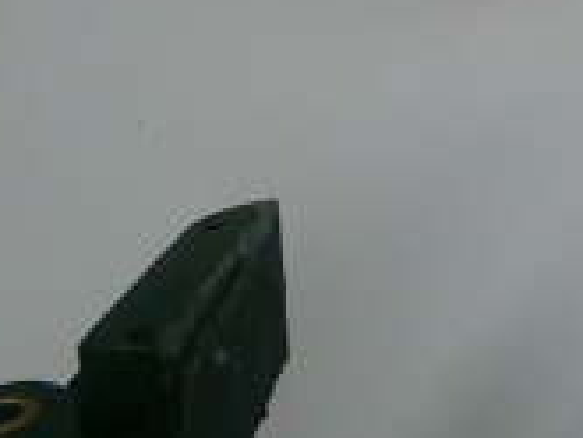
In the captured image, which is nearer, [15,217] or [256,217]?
[256,217]

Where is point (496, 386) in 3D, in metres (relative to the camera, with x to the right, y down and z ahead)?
(0.052, 0.043, 0.188)

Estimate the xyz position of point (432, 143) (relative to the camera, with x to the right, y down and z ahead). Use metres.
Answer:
(0.044, -0.023, 0.233)

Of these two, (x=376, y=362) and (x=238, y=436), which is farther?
(x=376, y=362)

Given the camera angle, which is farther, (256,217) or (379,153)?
(379,153)

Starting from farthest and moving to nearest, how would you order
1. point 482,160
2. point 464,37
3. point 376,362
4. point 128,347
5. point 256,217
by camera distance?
point 464,37 → point 482,160 → point 376,362 → point 256,217 → point 128,347

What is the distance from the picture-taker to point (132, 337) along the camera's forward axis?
7.5 cm

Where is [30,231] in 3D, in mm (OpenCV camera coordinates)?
(-69, 3, 229)

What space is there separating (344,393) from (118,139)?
0.347 feet

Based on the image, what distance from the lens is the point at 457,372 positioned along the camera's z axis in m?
0.191

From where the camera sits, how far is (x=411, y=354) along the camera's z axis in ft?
0.642

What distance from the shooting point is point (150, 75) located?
0.846 feet

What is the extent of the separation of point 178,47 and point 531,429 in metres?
0.165

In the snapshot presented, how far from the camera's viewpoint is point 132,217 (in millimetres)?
228

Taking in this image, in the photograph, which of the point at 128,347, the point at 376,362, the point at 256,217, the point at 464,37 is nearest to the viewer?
the point at 128,347

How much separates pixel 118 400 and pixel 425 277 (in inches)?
5.64

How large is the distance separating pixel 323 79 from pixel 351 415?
0.365 ft

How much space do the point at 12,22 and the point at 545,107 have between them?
0.581 ft

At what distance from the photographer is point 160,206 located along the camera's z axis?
229 mm

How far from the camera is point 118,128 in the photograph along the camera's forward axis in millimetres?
247

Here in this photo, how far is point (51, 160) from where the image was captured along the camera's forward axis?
9.53 inches

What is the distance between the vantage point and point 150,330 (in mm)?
75

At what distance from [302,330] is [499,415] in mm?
55
